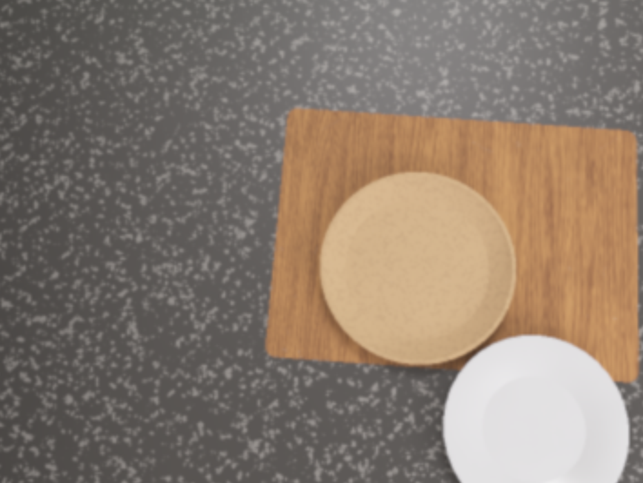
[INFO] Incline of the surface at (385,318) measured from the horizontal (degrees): 0°
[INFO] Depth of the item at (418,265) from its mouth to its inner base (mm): 12 mm
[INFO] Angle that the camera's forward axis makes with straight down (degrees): 14°
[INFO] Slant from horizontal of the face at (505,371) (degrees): 20°
